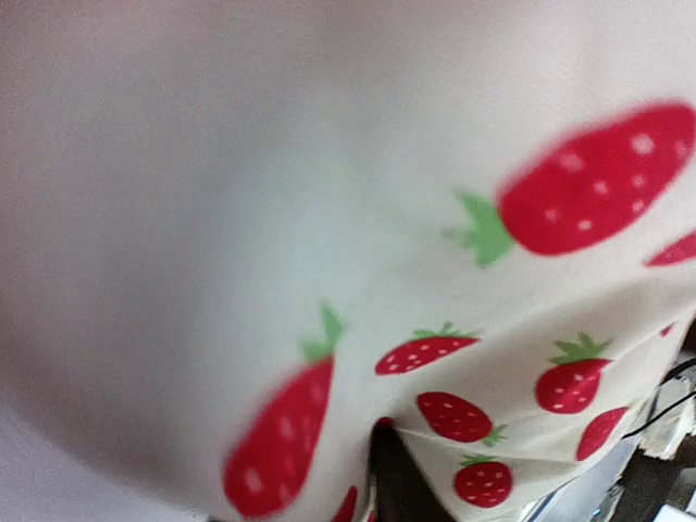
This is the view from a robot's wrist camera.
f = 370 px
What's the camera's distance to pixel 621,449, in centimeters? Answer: 41.8 centimeters
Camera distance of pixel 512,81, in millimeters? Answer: 48 millimeters
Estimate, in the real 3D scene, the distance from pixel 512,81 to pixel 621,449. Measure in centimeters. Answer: 66.6 centimeters
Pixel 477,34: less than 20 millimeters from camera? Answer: nope
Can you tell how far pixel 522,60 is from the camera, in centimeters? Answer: 4.7 centimeters
